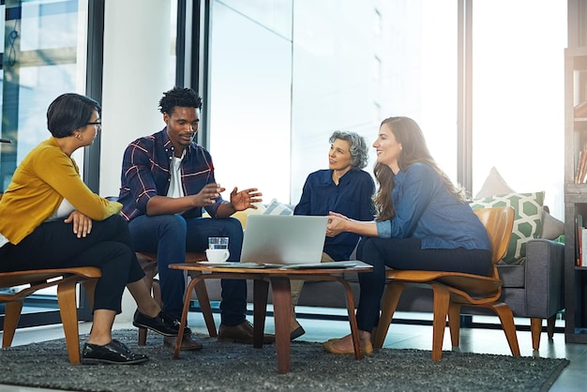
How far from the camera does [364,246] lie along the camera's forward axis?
317cm

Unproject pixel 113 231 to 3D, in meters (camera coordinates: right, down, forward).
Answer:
(-0.70, 0.14, 2.90)

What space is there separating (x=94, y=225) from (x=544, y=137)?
298 cm

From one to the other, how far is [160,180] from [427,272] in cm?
134

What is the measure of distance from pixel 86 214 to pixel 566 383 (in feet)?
5.94

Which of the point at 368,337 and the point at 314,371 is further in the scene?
the point at 368,337

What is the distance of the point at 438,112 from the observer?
16.1ft

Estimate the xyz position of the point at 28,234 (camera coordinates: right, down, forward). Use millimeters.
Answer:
(-983, 144, 2783)

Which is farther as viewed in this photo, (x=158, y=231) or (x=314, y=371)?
(x=158, y=231)

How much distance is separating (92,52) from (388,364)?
3010 millimetres

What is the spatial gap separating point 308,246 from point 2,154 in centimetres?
223

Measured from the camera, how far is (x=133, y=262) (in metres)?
2.94

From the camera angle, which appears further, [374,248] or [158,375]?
[374,248]

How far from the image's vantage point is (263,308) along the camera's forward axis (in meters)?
3.31

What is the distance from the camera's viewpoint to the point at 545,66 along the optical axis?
471cm

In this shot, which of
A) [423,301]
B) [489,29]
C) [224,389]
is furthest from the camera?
[489,29]

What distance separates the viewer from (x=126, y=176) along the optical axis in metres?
3.48

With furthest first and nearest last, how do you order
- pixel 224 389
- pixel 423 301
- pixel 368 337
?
pixel 423 301
pixel 368 337
pixel 224 389

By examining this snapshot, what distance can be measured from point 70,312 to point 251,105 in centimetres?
318

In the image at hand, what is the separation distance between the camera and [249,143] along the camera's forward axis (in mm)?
5680

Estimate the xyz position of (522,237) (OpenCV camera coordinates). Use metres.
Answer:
(1.19, 0.22, 3.88)

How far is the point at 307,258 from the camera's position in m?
2.74

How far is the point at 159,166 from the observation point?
11.7 ft
